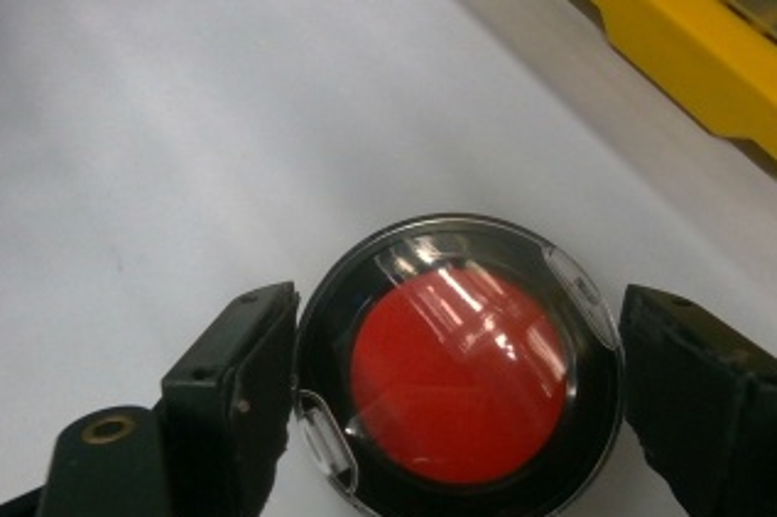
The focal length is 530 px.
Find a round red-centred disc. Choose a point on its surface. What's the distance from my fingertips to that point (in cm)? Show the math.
Where the fingertips would meet: pixel (445, 324), depth: about 11.2 cm
Round red-centred disc: pixel (462, 376), depth: about 8.2 cm
Ahead = object depth - fingertip depth = 8.2 - 11.2 = -3.0 cm
Right of the fingertips: about 0.0 cm
Down from the fingertips: about 0.6 cm
Straight-line distance = sqrt(ahead^2 + right^2 + down^2) = sqrt((-3.0)^2 + 0.0^2 + 0.6^2) = 3.1 cm
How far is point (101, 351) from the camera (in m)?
0.15
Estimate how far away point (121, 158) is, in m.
0.17
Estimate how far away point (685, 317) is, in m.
0.08
